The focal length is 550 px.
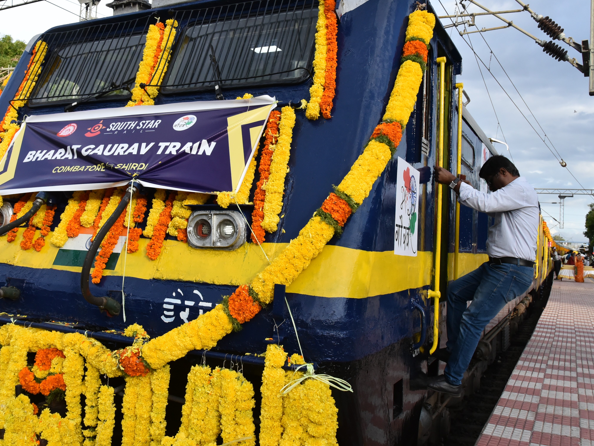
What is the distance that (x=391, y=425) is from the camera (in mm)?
2941

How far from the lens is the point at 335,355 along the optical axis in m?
2.48

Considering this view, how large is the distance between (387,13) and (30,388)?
9.10ft

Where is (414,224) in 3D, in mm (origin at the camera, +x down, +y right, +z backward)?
(3, 691, -3381)

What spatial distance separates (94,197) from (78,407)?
3.79 ft

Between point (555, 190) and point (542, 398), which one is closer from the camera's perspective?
point (542, 398)

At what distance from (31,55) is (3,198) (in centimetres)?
144

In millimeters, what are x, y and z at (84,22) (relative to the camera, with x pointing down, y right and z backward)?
(-1514, -1602, -3993)

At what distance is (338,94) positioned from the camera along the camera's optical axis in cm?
298

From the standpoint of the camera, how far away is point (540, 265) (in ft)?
43.2

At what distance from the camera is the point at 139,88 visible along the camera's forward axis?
3.47 meters

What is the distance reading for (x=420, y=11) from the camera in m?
3.30

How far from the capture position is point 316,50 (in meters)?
3.10

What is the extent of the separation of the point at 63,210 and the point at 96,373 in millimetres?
1047

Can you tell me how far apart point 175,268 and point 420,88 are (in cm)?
181

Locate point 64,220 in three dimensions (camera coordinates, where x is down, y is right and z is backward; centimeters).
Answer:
(-2, -136, -314)

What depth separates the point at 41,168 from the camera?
327cm

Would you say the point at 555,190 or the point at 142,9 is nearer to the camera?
the point at 142,9

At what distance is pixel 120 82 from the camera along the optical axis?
3717 millimetres

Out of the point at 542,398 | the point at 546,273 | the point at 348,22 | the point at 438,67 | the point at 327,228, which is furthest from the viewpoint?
the point at 546,273

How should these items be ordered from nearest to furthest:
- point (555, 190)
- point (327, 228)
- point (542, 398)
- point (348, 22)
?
point (327, 228) → point (348, 22) → point (542, 398) → point (555, 190)

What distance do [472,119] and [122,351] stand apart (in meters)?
4.58

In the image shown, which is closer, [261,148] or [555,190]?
[261,148]
